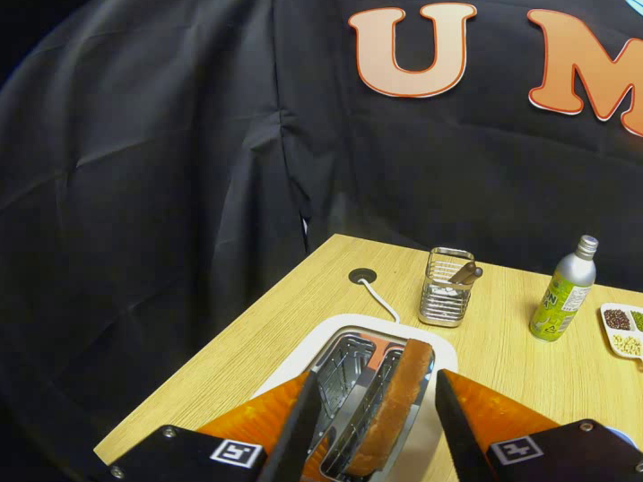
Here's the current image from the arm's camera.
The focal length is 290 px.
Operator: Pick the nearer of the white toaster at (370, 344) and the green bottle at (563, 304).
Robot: the white toaster
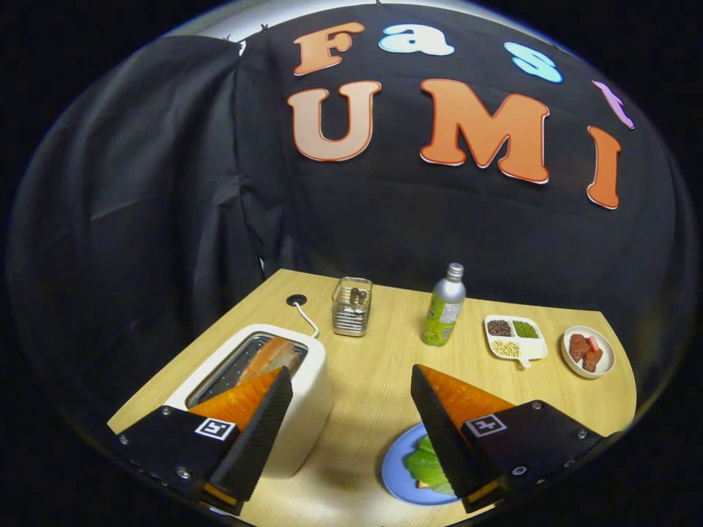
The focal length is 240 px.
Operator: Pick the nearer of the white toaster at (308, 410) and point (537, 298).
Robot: the white toaster at (308, 410)
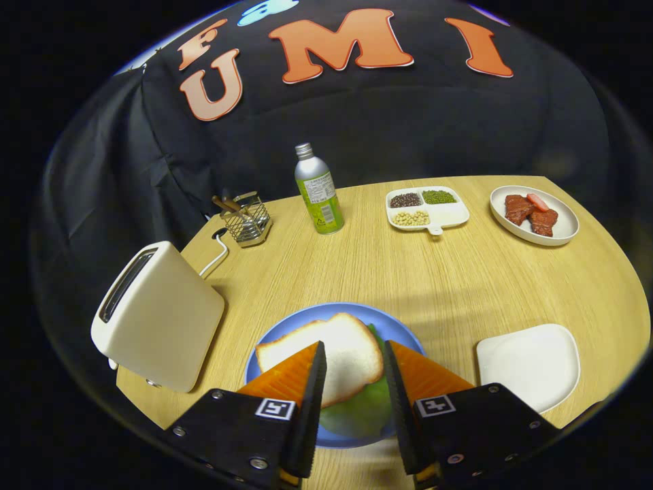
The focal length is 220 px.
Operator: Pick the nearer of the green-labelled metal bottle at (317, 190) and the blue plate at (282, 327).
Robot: the blue plate
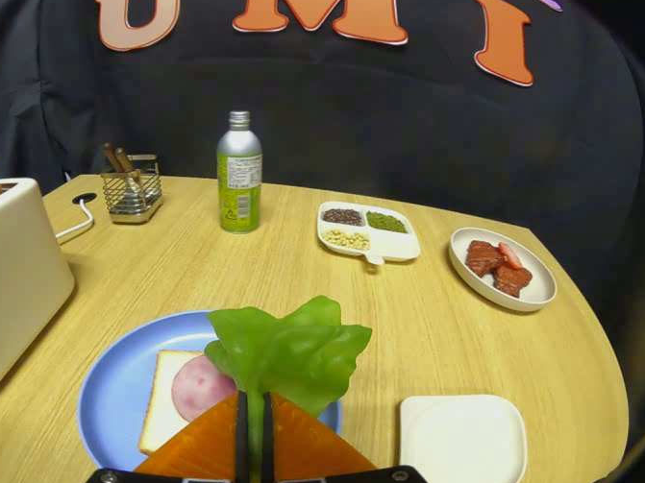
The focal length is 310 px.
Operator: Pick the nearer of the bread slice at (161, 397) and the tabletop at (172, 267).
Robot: the bread slice
